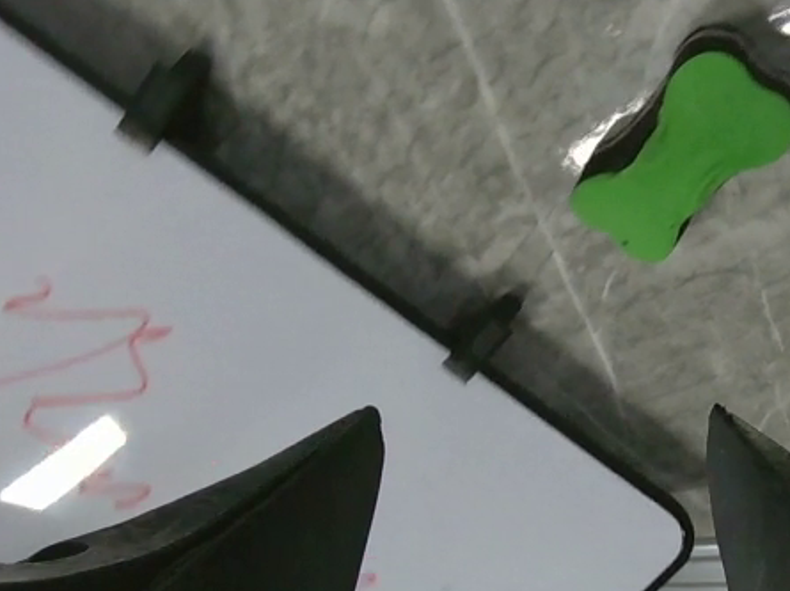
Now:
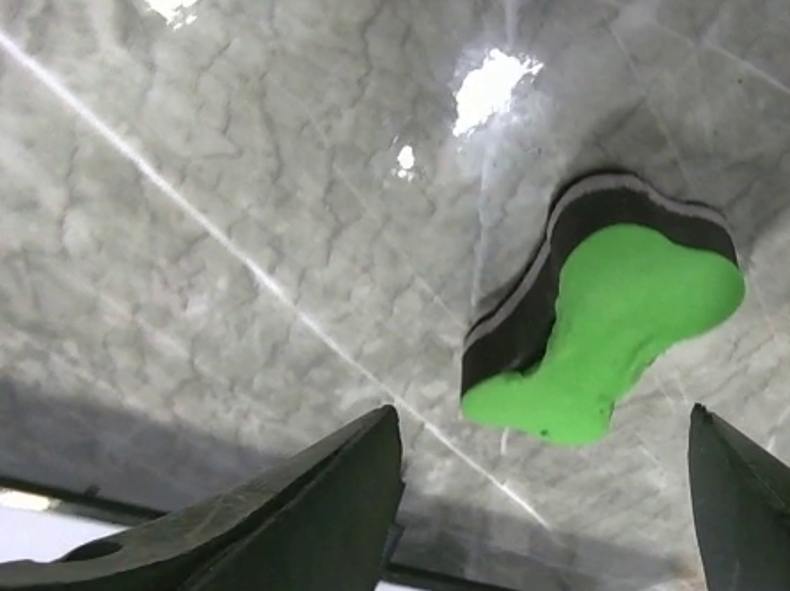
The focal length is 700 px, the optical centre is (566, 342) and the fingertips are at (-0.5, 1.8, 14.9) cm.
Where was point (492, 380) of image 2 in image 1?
[596, 177]
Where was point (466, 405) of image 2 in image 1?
[573, 202]
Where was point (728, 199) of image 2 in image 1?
out of view
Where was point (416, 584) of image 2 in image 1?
[501, 386]
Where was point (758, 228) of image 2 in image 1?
out of view
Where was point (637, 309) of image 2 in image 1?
[715, 131]
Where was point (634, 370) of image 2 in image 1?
[703, 187]
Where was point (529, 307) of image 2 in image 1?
[642, 125]
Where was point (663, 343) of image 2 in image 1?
[729, 169]
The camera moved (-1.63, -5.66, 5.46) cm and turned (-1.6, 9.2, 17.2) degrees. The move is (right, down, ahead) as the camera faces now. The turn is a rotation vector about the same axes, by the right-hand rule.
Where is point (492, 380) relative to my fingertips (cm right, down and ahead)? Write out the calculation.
Same point in image 1: (596, 177)
Lens distortion: small
Without the rotation = (596, 177) rotated by (1.6, -9.2, -17.2) degrees = (430, 170)
Shift in y = 170 − 380 = -210 px
Pixels from centre = 170 − 342 = -172 px
Depth = (focal length × move down − pixels from centre × move ahead) / shift = (700 × (-5.66) − (-172) × 5.46) / (-210) = (-3962 − (-939.12)) / (-210) = -3022.88 / (-210) = 14.4 cm
Right of the camera = (x − centre x) × depth / focal length = (492 − 566) × 14.4 / 700 = -1.5 cm
Down from the camera = (y − centre y) × depth / focal length = (380 − 342) × 14.4 / 700 = 0.8 cm
From the fingertips = (right, down, depth) − fingertips = (-1.5, 0.8, 14.4) − (-0.5, 1.8, 14.9) = (-1.0, -1.0, -0.5) cm
If I closed now, would that point be between the fingertips? maybe
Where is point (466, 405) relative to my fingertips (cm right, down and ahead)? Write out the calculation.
Same point in image 1: (573, 202)
Lens distortion: small
Without the rotation = (573, 202) rotated by (1.6, -9.2, -17.2) degrees = (415, 201)
Shift in y = 201 − 405 = -204 px
Pixels from centre = 201 − 342 = -141 px
Depth = (focal length × move down − pixels from centre × move ahead) / shift = (700 × (-5.66) − (-141) × 5.46) / (-204) = (-3962 − (-769.86)) / (-204) = -3192.14 / (-204) = 15.6 cm
Right of the camera = (x − centre x) × depth / focal length = (466 − 566) × 15.6 / 700 = -2.2 cm
Down from the camera = (y − centre y) × depth / focal length = (405 − 342) × 15.6 / 700 = 1.4 cm
From the fingertips = (right, down, depth) − fingertips = (-2.2, 1.4, 15.6) − (-0.5, 1.8, 14.9) = (-1.7, -0.4, 0.7) cm
If I closed now, would that point be between the fingertips? maybe
